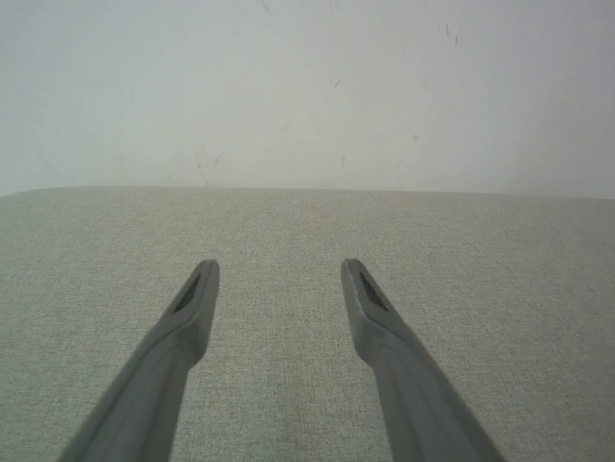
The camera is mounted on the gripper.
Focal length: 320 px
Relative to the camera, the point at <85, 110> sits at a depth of 508 mm.
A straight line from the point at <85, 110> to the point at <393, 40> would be 523 mm long.
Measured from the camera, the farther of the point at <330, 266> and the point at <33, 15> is the point at <33, 15>.
